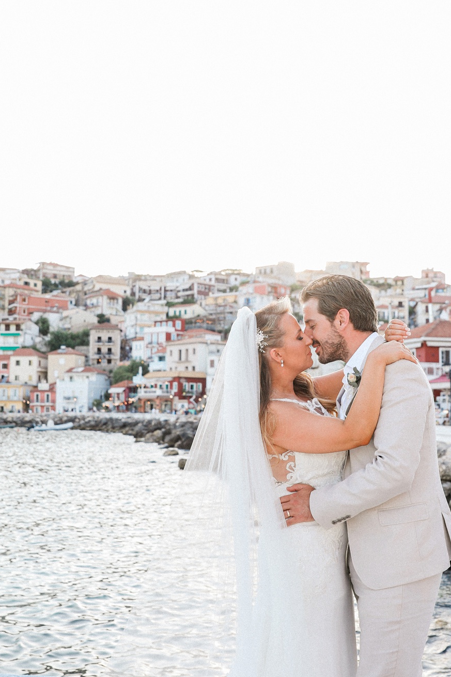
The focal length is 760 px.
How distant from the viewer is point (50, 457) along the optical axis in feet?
133

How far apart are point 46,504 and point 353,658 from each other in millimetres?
20480

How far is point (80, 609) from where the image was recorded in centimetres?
1017

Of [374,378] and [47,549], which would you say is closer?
[374,378]

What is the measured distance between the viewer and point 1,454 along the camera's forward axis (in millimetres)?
42517

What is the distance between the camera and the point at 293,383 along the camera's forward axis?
2.60m

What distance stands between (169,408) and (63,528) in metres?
56.7

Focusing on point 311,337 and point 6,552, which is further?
point 6,552

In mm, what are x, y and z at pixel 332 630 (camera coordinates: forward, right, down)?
(2362, 335, 915)

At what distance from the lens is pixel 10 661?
7.90m

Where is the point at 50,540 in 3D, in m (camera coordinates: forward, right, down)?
(15.95, -3.63, 4.20)

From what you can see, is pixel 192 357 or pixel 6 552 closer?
pixel 6 552

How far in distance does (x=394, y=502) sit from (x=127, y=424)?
215 feet

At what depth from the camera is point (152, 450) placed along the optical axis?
45.2 metres

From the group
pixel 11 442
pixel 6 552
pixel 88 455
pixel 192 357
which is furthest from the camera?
pixel 192 357

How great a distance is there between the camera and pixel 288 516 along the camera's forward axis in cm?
239

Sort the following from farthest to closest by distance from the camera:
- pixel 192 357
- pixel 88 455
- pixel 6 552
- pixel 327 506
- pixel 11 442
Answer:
pixel 192 357
pixel 11 442
pixel 88 455
pixel 6 552
pixel 327 506

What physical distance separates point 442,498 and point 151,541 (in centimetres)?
1395

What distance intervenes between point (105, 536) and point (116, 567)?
11.5 ft

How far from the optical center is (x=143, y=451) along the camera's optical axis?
44.2 metres

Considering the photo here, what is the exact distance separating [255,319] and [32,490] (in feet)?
79.8

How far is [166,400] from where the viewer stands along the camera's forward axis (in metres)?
75.4

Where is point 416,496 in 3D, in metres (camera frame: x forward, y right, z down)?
(2.33, 0.59, 0.49)
